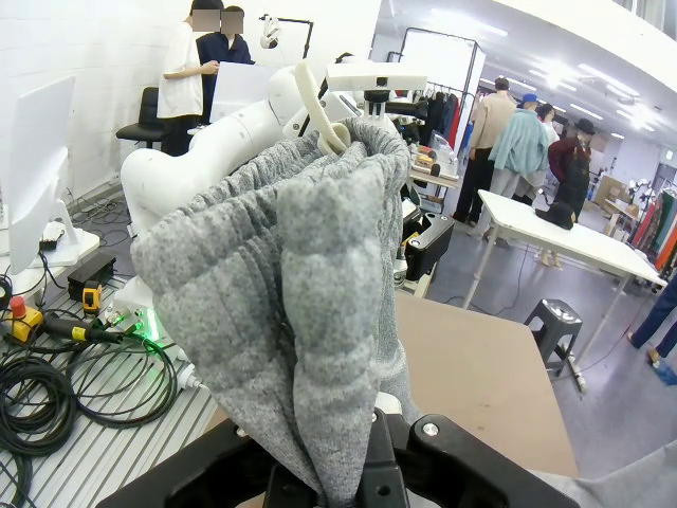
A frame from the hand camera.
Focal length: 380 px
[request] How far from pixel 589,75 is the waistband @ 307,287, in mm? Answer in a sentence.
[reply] The waistband @ 307,287 and pixel 589,75 sit about 5784 millimetres from each other.
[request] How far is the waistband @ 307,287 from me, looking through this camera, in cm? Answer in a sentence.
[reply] The waistband @ 307,287 appears at a camera distance of 6.5 centimetres.
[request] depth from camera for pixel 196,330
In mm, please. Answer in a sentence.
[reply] The estimated depth of pixel 196,330 from the camera is 69 millimetres.
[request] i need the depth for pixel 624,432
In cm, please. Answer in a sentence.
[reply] Measured from the camera, pixel 624,432 is 161.4 centimetres away.
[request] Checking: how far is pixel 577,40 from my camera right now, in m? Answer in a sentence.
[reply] The estimated depth of pixel 577,40 from the camera is 3.064 metres.
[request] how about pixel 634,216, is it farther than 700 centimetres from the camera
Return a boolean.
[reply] False
